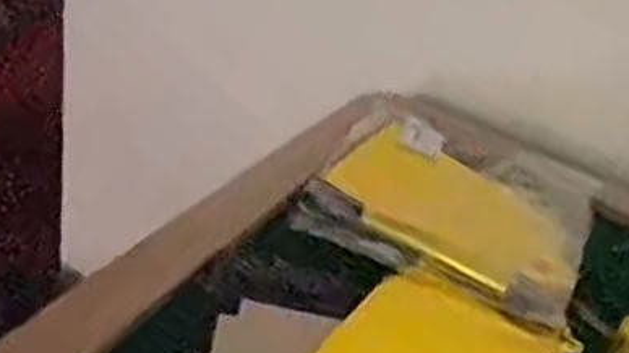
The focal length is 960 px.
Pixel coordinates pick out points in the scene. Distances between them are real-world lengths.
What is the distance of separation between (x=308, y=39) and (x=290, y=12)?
1.35 inches

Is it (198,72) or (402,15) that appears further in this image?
(402,15)

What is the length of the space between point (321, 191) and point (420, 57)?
14.4cm

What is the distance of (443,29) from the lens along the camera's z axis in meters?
0.797

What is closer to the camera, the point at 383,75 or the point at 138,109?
the point at 138,109

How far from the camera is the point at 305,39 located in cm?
73.2

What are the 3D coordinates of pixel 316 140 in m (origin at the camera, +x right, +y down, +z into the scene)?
(0.002, -0.031, 0.809)

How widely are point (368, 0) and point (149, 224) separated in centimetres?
24.4

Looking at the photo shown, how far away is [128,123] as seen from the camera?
648mm

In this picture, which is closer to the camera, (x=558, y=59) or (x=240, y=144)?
(x=240, y=144)

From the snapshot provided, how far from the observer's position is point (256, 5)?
2.235 ft

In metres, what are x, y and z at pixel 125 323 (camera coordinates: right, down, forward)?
(-0.131, 0.102, 0.661)

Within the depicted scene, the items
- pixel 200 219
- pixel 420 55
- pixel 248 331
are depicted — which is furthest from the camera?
pixel 420 55

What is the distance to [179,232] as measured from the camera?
0.707 metres

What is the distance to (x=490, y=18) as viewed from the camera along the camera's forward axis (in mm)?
806

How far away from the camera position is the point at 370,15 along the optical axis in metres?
0.762

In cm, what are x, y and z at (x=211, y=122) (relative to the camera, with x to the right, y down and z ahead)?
(-7.5, -4.0, 70.0)

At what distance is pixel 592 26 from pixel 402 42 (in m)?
0.169

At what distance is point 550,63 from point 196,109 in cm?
32.5

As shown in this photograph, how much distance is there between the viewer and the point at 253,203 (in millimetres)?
737

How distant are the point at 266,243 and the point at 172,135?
0.117 m

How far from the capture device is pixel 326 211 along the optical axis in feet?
2.471

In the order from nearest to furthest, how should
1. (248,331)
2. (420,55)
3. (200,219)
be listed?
(248,331)
(200,219)
(420,55)
